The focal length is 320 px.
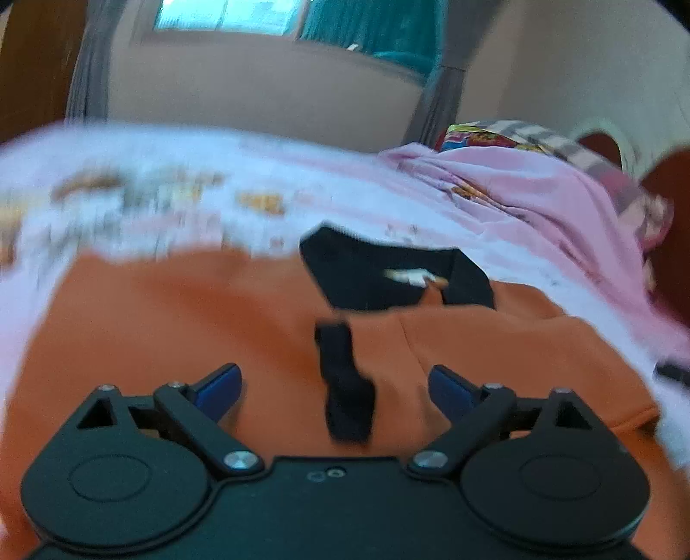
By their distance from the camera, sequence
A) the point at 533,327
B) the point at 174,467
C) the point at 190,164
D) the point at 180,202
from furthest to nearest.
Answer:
the point at 190,164 → the point at 180,202 → the point at 533,327 → the point at 174,467

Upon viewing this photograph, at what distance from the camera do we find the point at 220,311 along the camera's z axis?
0.184m

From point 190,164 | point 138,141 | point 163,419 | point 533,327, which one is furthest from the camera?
point 138,141

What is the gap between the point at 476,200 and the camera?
0.608 metres

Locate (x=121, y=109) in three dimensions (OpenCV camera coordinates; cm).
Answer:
(-110.6, -93.5, 116.0)

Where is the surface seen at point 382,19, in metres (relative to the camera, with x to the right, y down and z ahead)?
(0.244, -1.475, 1.247)

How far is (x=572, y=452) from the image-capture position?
51 mm

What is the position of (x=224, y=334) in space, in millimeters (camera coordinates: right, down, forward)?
(-65, 25, 175)

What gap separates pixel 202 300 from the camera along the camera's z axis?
18.6 centimetres

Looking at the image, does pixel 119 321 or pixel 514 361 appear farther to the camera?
pixel 514 361

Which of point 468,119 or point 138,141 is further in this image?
point 468,119

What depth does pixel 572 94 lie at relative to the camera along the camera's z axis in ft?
3.068

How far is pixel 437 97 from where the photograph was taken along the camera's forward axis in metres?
1.338

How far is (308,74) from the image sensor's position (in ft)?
4.218

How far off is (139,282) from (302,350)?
11.8cm

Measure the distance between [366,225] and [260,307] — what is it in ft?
0.767

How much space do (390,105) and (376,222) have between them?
4.433 feet

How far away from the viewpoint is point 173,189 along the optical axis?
35.3 centimetres

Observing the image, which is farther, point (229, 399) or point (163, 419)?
point (229, 399)

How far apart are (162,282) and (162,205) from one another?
16.9 cm

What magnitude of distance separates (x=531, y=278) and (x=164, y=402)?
45.9 centimetres

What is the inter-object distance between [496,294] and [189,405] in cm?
32.1

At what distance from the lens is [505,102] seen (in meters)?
1.409
